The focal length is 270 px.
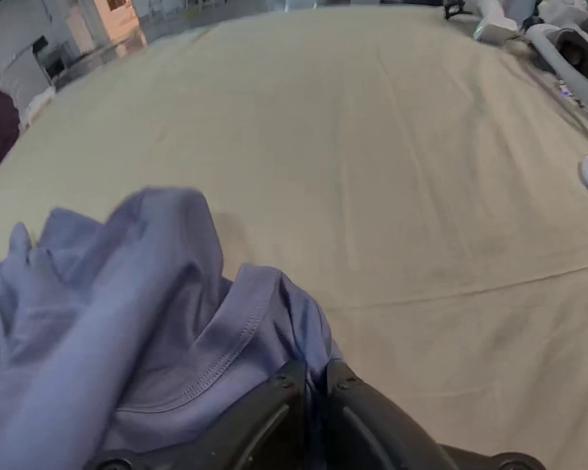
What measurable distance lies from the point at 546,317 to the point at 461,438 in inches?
3.69

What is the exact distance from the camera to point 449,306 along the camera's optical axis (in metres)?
0.14

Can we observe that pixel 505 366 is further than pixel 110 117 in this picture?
No

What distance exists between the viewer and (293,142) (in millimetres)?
229

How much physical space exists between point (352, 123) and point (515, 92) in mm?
247

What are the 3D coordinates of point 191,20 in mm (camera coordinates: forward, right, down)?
(3318, -1711, -3406)

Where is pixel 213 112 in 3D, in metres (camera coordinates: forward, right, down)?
(0.284, -0.093, -0.138)

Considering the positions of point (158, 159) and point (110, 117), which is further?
point (110, 117)

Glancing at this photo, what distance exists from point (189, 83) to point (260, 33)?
221mm

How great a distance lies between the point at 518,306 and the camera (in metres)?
0.12

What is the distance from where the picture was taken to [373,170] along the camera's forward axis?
7.80 inches

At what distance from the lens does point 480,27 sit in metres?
0.35

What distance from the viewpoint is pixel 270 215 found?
19.0 centimetres

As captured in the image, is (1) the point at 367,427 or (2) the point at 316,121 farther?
(2) the point at 316,121

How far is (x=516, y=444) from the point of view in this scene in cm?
8.4

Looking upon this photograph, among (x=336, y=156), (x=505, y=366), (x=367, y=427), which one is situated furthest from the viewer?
(x=336, y=156)

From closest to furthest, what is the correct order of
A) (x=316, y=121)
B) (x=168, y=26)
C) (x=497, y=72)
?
(x=316, y=121), (x=497, y=72), (x=168, y=26)

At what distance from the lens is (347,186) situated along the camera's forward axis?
193 mm

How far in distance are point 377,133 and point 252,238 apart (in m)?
0.14

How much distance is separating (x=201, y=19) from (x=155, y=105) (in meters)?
4.36

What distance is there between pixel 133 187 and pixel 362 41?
0.39m

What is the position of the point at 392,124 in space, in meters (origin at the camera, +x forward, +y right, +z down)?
(0.225, 0.088, -0.102)

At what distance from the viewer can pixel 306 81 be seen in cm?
29.0
